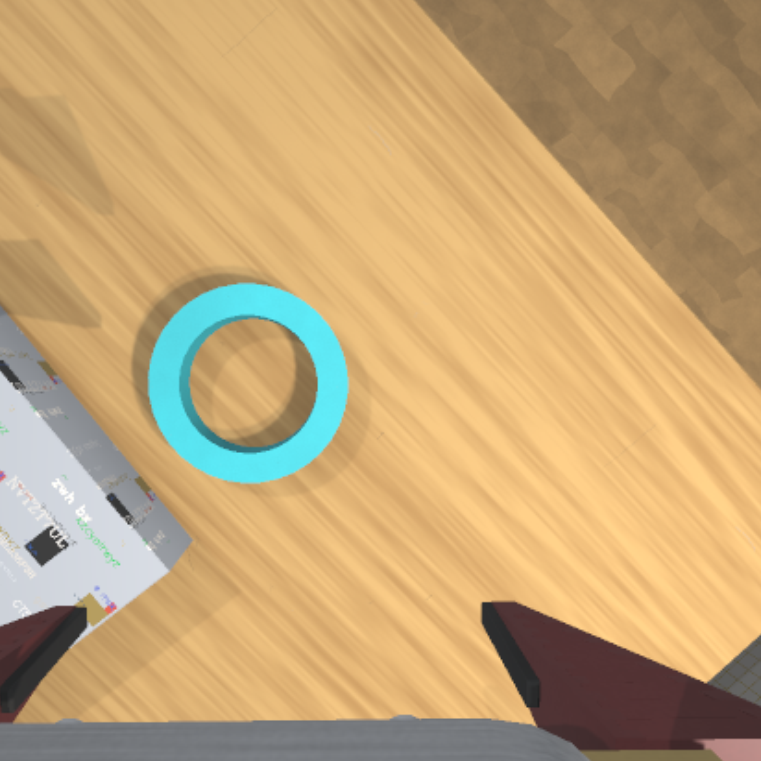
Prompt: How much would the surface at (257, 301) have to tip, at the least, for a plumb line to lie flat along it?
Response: 90 degrees

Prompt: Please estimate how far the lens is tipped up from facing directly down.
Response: 6 degrees

